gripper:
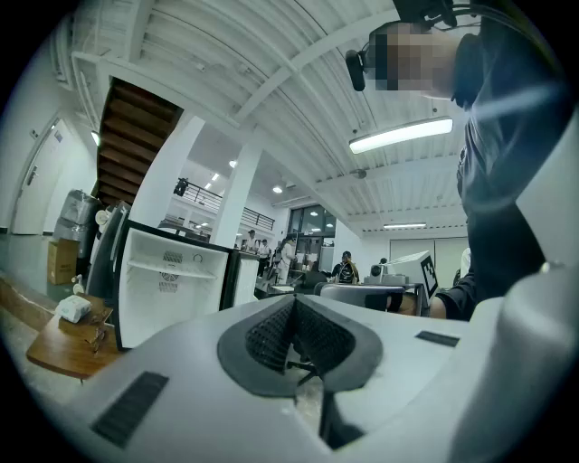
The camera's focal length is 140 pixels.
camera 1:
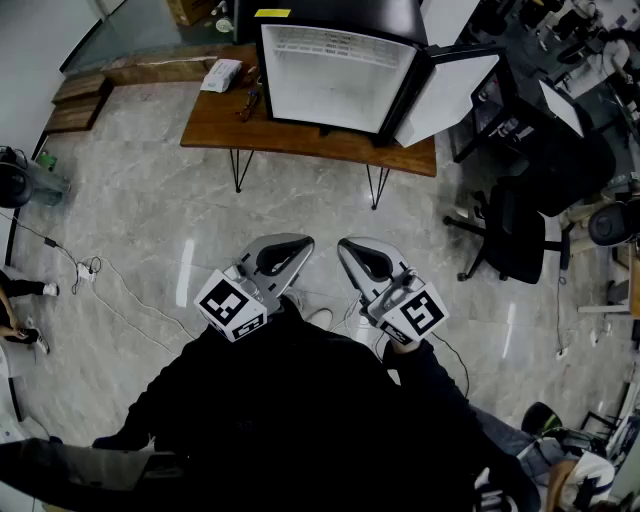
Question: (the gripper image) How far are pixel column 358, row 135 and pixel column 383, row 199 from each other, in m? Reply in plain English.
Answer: roughly 2.0 m

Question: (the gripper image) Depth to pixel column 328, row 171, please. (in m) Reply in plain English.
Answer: 2.5 m or so.

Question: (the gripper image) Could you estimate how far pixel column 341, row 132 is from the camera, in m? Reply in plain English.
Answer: Its depth is about 1.4 m.

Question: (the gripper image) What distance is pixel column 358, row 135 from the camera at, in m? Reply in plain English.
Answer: It's 1.5 m away.

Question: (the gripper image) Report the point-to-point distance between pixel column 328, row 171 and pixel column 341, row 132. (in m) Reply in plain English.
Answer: Roughly 1.0 m.

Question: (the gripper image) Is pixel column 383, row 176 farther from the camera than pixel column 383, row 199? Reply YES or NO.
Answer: NO.

